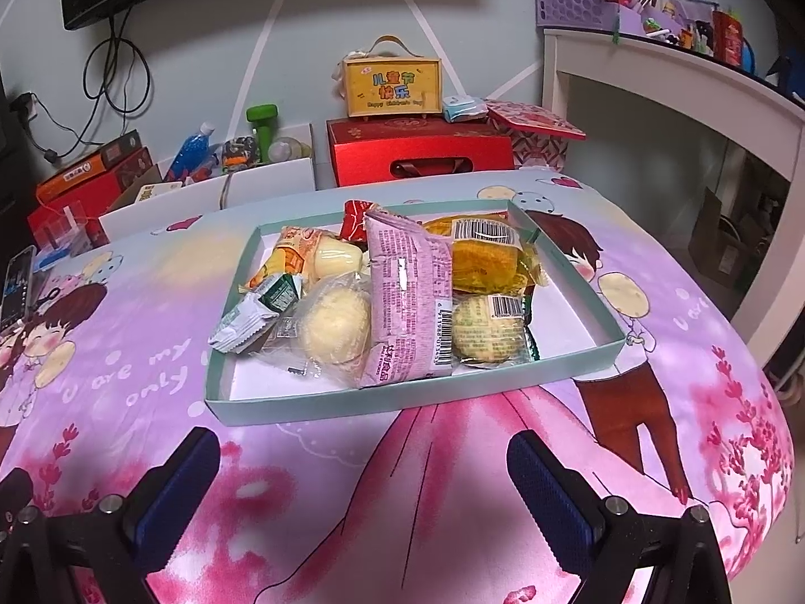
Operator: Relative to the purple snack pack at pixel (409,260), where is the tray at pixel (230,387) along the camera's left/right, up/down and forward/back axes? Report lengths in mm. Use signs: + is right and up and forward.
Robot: (-121, -80, +53)
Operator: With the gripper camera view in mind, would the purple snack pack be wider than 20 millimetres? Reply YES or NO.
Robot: YES
